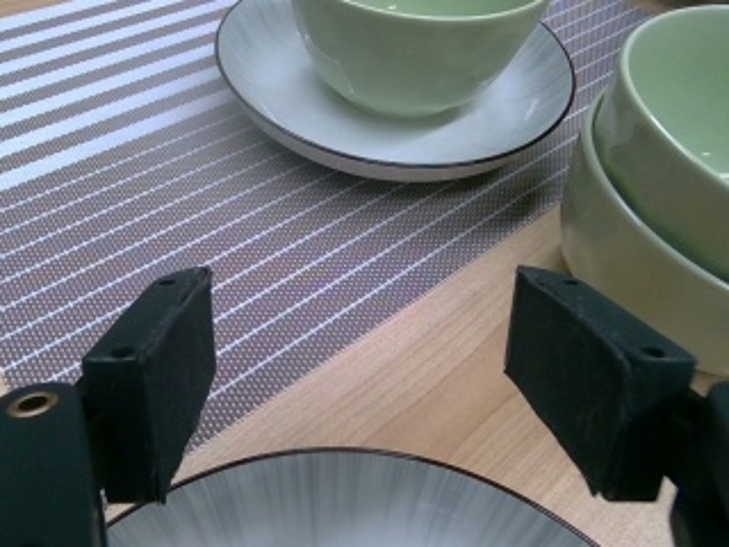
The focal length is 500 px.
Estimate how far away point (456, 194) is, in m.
0.235
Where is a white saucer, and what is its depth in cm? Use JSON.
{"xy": [454, 144], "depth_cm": 24.5}
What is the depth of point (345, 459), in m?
0.125
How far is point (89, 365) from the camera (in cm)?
6.8
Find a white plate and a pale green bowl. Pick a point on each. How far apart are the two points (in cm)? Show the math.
White plate: pixel (326, 495), depth ≈ 12.8 cm
Pale green bowl: pixel (406, 53), depth ≈ 19.8 cm
Offset in the image plane ≈ 15.0 cm
Depth offset = 19.8 − 12.8 = 7.0 cm
Distance = √(offset in the image plane² + depth offset²) = √(15.0² + 7.0²) = 16.6 cm
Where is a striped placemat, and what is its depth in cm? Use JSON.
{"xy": [103, 176], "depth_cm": 23.0}
